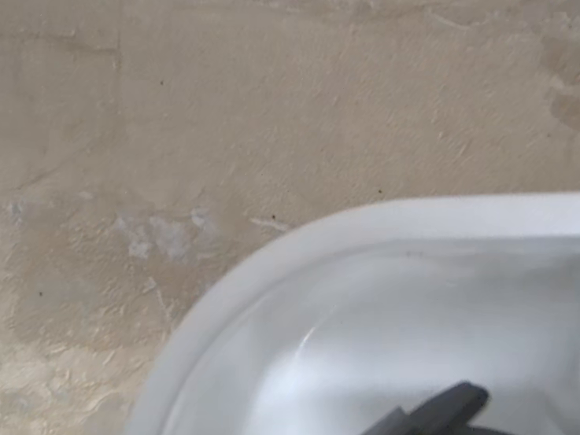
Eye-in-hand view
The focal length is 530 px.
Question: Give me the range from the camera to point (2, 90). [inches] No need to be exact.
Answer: Looks like 6 in.

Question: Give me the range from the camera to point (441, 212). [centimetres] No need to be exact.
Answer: That's 7 cm.

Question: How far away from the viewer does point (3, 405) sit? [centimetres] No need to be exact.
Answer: About 16 cm from the camera.

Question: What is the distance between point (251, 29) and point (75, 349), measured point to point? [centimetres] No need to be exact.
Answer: Somewhere around 10 cm.

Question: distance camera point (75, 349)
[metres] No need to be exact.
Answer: It's about 0.15 m away.

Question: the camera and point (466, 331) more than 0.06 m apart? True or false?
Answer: True.

